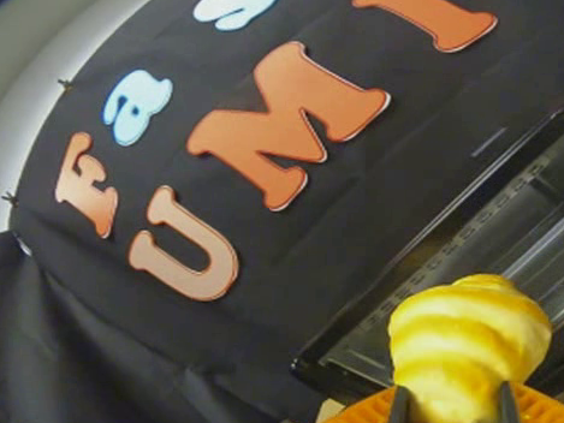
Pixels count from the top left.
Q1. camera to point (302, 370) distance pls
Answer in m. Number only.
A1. 0.284

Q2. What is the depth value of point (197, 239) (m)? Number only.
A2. 0.949

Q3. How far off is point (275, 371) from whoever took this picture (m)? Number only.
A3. 0.980

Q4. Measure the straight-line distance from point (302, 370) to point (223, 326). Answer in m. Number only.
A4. 0.758

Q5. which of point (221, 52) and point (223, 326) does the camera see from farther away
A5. point (223, 326)

